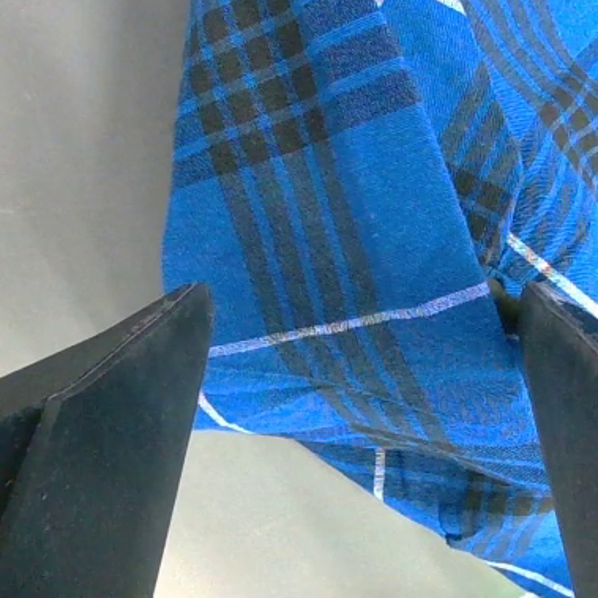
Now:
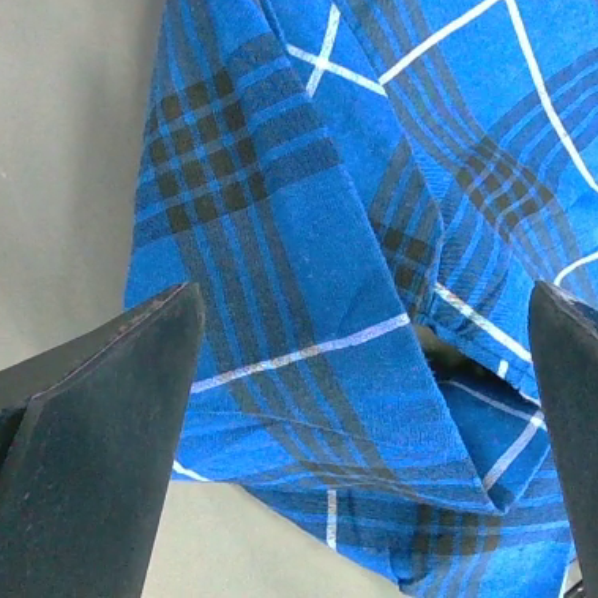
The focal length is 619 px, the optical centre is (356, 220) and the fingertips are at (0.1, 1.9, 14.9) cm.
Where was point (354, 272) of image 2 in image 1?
[427, 232]
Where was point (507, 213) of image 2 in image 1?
[592, 155]
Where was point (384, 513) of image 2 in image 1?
[434, 468]
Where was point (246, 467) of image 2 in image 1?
[296, 425]
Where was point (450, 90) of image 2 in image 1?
[538, 8]
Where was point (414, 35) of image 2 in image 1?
out of view
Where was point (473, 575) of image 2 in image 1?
[525, 533]
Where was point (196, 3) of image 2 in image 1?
out of view
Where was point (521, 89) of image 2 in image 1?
out of view
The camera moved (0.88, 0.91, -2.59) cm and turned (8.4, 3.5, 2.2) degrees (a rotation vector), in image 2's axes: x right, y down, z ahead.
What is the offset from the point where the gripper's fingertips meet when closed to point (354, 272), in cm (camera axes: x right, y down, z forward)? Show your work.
Match in image 1: (427, 232)
Lens distortion: small
Without the rotation = (427, 232) rotated by (-8.4, -3.5, -2.2) degrees = (392, 321)
Shift in y = 321 - 272 = 49 px
Pixels from centre = 321 - 220 = 101 px
Depth = (focal length * move down - pixels from centre * move ahead) / shift = (619 * 0.91 - 101 * (-2.59)) / 49 = (563.29 - (-261.59)) / 49 = 824.88 / 49 = 16.8 cm
Right of the camera = (x - centre x) * depth / focal length = (354 - 356) * 16.8 / 619 = -0.1 cm
Down from the camera = (y - centre y) * depth / focal length = (272 - 220) * 16.8 / 619 = 1.4 cm
From the fingertips = (right, down, depth) - fingertips = (-0.1, 1.4, 16.8) - (0.1, 1.9, 14.9) = (-0.2, -0.5, 1.9) cm
Would the fingertips close on that exact spot? no
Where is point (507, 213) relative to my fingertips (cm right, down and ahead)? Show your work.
Match in image 1: (592, 155)
Lens distortion: small
Without the rotation = (592, 155) rotated by (-8.4, -3.5, -2.2) degrees = (548, 238)
Shift in x = 548 - 507 = 41 px
Pixels from centre = 548 - 356 = 192 px
Depth = (focal length * move right - pixels from centre * move ahead) / shift = (619 * 0.88 - 192 * (-2.59)) / 41 = (544.72 - (-497.28)) / 41 = 1042 / 41 = 25.4 cm
Right of the camera = (x - centre x) * depth / focal length = (507 - 356) * 25.4 / 619 = 6.2 cm
Down from the camera = (y - centre y) * depth / focal length = (213 - 220) * 25.4 / 619 = -0.3 cm
From the fingertips = (right, down, depth) - fingertips = (6.2, -0.3, 25.4) - (0.1, 1.9, 14.9) = (6.1, -2.2, 10.5) cm
Would the fingertips close on that exact spot? no
